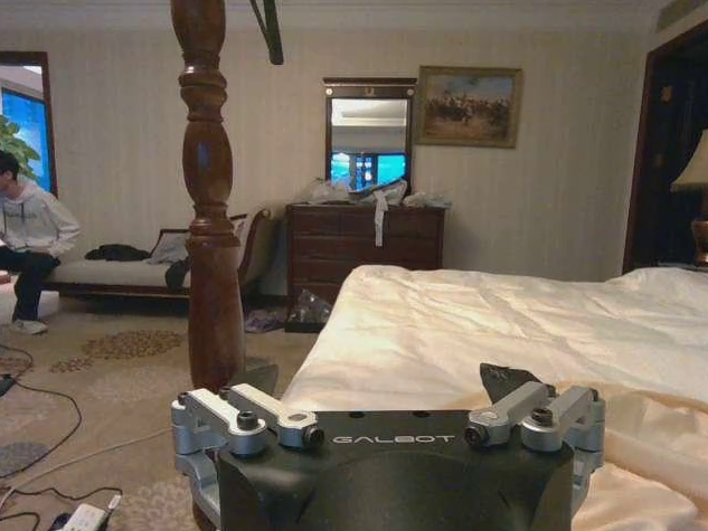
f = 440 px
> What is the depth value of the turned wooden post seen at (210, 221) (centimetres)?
Close to 73.8 cm.
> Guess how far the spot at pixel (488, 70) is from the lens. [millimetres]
3570 mm or so.
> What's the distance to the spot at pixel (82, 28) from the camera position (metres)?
Close to 3.711 m.
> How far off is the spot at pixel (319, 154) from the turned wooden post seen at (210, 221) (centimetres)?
Straight line: 312.3 cm.
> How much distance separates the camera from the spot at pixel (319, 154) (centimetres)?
Looks like 373.9 cm.
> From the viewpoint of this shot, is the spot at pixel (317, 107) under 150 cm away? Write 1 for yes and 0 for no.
0
